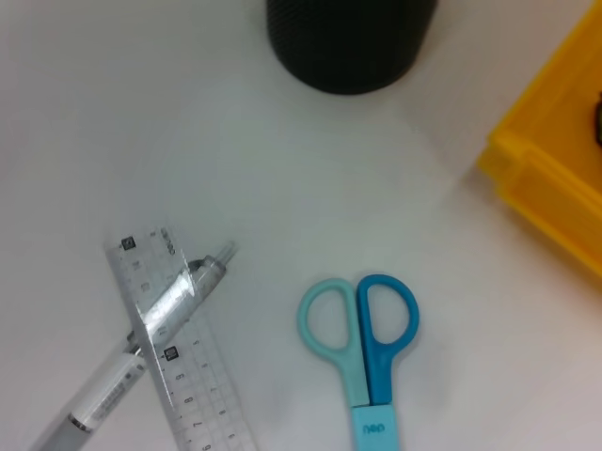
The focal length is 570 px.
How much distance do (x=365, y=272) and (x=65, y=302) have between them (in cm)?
13.1

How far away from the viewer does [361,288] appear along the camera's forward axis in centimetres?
25.2

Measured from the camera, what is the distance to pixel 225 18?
0.292 meters

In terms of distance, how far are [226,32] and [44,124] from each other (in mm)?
98

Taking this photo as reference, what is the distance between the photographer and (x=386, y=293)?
0.256m

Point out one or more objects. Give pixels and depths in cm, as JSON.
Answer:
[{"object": "pen", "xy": [102, 399], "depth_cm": 23.1}, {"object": "ruler", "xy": [179, 367], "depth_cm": 23.8}, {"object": "scissors", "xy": [362, 348], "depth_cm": 24.8}, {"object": "trash can", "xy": [554, 178], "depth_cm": 21.3}]

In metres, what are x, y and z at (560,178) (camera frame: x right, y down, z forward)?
(0.094, -0.018, 0.213)

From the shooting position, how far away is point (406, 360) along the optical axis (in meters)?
0.248

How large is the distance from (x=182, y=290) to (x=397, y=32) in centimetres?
14.6

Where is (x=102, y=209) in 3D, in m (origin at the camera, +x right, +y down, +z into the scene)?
(-0.093, -0.008, 0.260)

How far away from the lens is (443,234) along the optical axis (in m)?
0.265

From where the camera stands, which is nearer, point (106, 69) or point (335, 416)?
point (335, 416)

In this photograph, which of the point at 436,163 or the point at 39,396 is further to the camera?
the point at 436,163

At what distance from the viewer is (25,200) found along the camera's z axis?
0.849 ft

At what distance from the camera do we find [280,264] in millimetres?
257

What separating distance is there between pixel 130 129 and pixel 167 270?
0.073m

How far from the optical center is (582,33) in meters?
0.225
